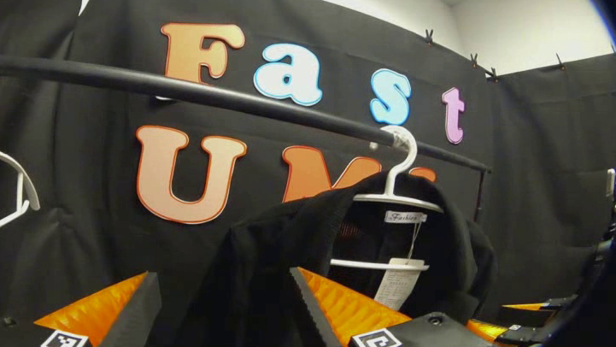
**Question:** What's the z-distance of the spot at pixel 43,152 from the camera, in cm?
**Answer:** Somewhere near 47.2 cm.

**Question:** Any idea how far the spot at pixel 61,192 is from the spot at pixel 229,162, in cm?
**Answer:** Around 52.0 cm, point to point.

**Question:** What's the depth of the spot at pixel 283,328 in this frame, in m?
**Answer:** The camera is 0.291 m from the spot at pixel 283,328.

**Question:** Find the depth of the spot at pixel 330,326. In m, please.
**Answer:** I'd say 0.093 m.

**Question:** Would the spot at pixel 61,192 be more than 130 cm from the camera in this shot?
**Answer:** Nope

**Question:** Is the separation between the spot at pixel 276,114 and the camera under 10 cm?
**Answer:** Nope

